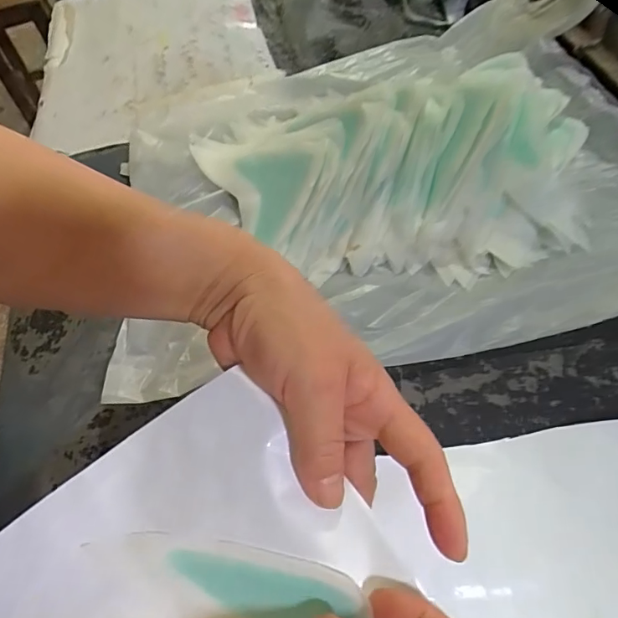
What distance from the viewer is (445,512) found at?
21.9 cm

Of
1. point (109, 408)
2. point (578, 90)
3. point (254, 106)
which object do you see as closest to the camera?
point (109, 408)

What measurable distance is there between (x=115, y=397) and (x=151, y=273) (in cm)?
13.6

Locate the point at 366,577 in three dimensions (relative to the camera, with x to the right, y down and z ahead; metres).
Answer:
(0.025, 0.119, 0.215)

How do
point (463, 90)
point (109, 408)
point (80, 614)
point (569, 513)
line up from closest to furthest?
point (80, 614) → point (569, 513) → point (109, 408) → point (463, 90)

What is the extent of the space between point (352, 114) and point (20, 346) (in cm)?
33.4

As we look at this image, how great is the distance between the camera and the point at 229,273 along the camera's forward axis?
9.03 inches

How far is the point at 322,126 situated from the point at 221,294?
24.5 cm

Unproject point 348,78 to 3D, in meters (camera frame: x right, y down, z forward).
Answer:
(0.043, -0.248, 0.522)

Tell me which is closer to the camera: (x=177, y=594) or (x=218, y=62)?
(x=177, y=594)

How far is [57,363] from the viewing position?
38.5cm

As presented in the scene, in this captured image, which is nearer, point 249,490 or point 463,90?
point 249,490

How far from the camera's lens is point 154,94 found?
581 millimetres

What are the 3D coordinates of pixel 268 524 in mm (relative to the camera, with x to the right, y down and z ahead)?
(-19, 101, 227)

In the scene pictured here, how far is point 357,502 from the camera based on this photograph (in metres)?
0.227

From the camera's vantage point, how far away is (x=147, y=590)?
251 millimetres

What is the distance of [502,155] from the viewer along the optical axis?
38.4cm

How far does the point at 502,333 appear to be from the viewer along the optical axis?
35.4 centimetres

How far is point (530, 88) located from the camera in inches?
15.84

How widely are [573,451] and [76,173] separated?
0.329 m

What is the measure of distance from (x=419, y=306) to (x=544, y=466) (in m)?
0.137

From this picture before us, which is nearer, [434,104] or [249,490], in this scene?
[249,490]
